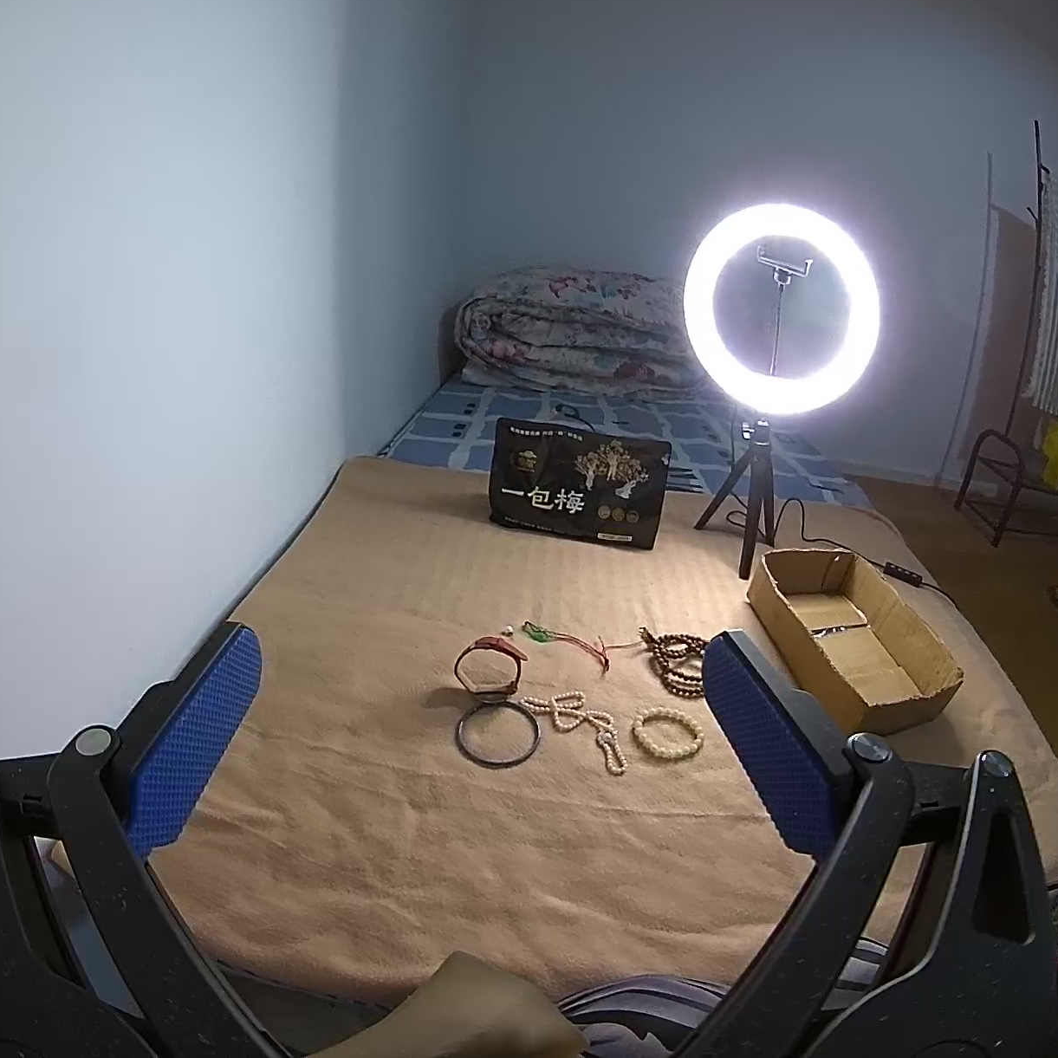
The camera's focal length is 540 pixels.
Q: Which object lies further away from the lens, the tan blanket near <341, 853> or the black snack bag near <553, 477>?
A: the black snack bag
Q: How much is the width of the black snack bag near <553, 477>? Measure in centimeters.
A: approx. 14.5 centimeters
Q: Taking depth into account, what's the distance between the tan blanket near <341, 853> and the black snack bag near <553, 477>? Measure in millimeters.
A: approx. 523 millimeters
